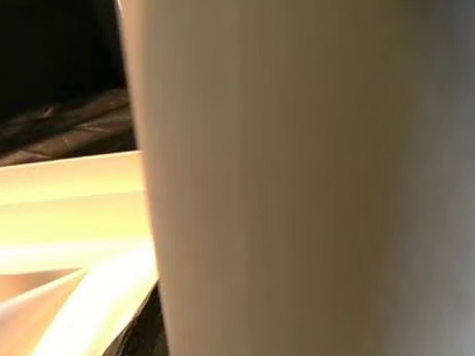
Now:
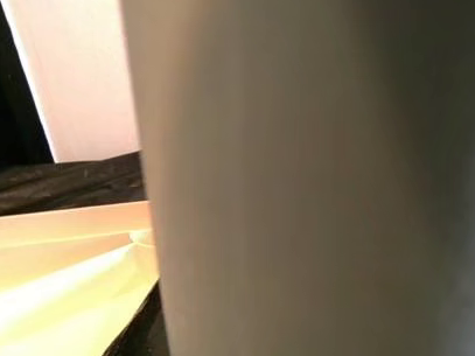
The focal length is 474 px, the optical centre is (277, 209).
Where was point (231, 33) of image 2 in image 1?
out of view
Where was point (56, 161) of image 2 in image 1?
hidden
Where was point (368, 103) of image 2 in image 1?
out of view
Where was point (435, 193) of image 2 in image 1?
out of view
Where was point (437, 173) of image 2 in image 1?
out of view
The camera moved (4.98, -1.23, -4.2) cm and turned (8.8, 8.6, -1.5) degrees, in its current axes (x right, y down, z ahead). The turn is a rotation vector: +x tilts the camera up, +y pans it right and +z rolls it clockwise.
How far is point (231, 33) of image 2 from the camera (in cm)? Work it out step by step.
Same point in image 1: out of view, so can't triangulate
Depth by eye ~ 4.4 cm
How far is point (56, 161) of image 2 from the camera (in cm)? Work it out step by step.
Same point in image 1: hidden, so can't triangulate
Depth by eye ~ 60.5 cm
